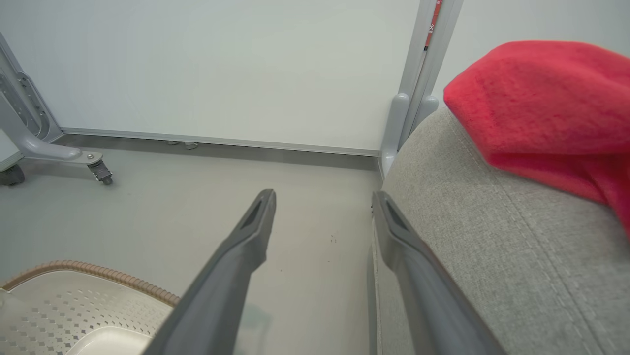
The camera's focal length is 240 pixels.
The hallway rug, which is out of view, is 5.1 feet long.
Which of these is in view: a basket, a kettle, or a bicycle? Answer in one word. Basket
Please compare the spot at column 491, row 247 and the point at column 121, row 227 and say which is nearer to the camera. the spot at column 491, row 247
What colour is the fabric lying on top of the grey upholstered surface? The fabric is red.
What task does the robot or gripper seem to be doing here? It seems to be picking up a cloth or putting it into a basket.
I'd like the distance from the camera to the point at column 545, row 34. 45.2 cm
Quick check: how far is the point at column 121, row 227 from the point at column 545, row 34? 96.2 cm
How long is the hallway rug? The hallway rug is 5.1 feet long.
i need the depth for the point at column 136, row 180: 63.3 cm
